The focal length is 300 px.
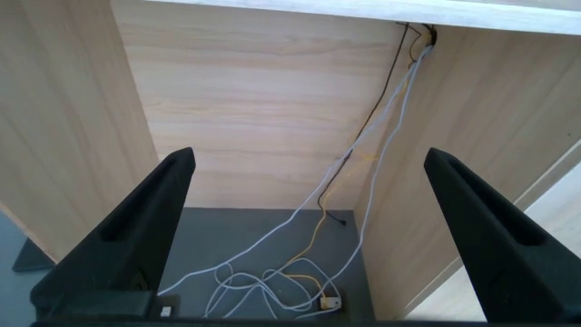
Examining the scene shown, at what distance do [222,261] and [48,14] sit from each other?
31.70 inches

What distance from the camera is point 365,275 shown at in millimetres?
1065

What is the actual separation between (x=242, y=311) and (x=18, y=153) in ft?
2.457

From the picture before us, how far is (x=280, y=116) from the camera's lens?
88.5cm

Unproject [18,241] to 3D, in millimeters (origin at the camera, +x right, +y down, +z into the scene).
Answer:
(-906, 225, 1014)

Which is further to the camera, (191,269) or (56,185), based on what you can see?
(191,269)

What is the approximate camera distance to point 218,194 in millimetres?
1128

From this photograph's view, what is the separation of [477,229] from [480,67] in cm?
59.1

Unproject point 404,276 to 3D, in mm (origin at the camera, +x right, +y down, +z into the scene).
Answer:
(299, 278, 817)

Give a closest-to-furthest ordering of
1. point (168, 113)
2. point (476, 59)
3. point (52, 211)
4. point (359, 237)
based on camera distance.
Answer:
point (52, 211) < point (476, 59) < point (168, 113) < point (359, 237)

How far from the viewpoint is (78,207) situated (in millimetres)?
555

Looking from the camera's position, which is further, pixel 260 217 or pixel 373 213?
pixel 260 217

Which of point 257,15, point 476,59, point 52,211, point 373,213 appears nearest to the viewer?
point 52,211

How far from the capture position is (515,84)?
492 mm

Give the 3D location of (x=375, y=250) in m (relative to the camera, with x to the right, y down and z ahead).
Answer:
(0.272, 0.255, 1.002)

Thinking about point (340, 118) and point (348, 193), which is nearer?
point (340, 118)

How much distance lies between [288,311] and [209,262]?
1.009 ft

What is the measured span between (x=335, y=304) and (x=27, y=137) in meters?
0.895

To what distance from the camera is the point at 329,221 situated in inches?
46.31

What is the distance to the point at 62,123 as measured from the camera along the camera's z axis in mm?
506

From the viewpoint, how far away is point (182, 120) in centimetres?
87.8

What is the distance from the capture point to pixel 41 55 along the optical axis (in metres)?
0.464

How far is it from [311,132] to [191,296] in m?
0.646
